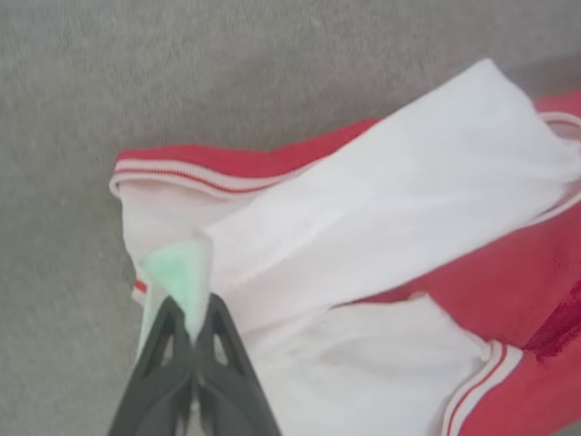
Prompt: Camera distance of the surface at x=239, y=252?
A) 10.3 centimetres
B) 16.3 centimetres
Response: B

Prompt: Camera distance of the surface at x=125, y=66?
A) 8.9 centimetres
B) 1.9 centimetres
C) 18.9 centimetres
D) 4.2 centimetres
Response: C

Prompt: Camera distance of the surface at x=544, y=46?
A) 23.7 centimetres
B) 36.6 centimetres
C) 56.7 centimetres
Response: A

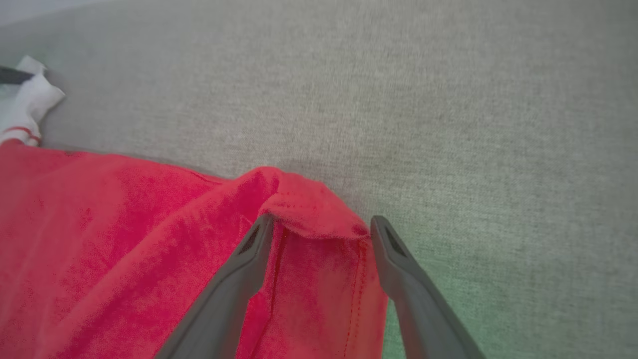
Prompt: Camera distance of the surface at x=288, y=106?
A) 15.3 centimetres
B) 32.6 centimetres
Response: A

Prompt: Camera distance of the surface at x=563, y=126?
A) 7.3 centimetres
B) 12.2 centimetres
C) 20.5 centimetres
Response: B

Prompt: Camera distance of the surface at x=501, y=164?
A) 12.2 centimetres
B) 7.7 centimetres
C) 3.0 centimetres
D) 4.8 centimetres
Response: A

